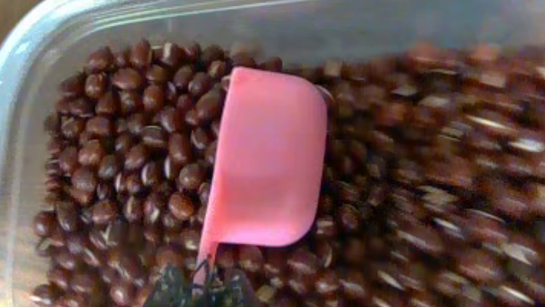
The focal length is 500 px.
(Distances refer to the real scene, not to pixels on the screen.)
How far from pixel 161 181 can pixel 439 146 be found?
68 millimetres

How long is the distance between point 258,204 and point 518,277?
55 millimetres

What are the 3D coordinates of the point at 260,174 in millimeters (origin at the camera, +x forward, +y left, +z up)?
(109, 3, -4)

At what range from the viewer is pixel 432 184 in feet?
0.38

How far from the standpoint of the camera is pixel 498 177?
111 millimetres

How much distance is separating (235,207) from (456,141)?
0.166ft

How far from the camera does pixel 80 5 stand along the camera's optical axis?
0.390 ft

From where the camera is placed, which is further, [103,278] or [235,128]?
[103,278]

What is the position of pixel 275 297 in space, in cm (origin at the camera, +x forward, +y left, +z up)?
(12.6, 0.0, -3.5)

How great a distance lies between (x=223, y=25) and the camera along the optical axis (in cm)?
11.9

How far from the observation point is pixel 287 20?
0.377 ft

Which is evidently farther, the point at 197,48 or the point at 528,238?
the point at 197,48

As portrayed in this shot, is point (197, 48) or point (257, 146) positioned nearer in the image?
point (257, 146)

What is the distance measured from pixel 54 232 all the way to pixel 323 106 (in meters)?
0.09

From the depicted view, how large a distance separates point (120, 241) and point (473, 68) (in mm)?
96

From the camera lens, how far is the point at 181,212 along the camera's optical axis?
0.12 meters

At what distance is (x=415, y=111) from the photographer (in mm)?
119

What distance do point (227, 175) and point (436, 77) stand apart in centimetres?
5.3

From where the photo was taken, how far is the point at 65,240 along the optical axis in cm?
13.8

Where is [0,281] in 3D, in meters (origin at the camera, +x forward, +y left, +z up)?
(0.130, 0.074, -0.035)

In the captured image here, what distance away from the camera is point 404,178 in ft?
0.39
